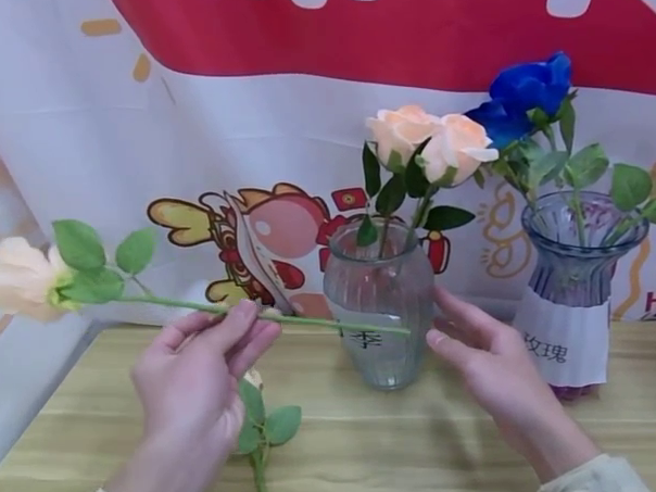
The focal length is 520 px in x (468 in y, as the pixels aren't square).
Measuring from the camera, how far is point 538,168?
0.42m

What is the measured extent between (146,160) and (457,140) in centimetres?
36.0

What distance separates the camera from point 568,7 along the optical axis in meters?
0.42

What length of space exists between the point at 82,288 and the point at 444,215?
0.995ft

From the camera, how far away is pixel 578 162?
17.09 inches

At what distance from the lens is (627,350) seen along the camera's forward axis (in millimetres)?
543

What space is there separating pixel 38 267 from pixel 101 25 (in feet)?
0.80

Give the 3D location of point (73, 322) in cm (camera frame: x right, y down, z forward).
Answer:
(-30.4, 10.6, 68.0)

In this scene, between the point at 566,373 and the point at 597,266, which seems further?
the point at 566,373

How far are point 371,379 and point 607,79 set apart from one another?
0.39 m

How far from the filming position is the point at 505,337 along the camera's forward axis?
1.277 ft

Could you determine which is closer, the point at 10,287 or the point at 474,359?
the point at 474,359

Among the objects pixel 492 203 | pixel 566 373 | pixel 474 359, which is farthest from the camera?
pixel 492 203

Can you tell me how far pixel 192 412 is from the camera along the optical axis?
1.117 feet

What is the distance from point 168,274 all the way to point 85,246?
22.7cm

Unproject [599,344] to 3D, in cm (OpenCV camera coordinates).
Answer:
(25.3, 10.1, 45.0)

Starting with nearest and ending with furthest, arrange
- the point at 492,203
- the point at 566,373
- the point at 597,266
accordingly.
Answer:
the point at 597,266 → the point at 566,373 → the point at 492,203

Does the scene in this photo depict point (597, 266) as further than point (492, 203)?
No

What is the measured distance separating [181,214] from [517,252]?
1.273 feet

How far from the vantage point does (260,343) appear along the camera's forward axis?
41.5cm

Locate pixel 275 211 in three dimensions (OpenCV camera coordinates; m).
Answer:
(-0.054, -0.041, 0.582)

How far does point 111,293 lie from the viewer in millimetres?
449

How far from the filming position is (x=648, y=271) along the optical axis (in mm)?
541
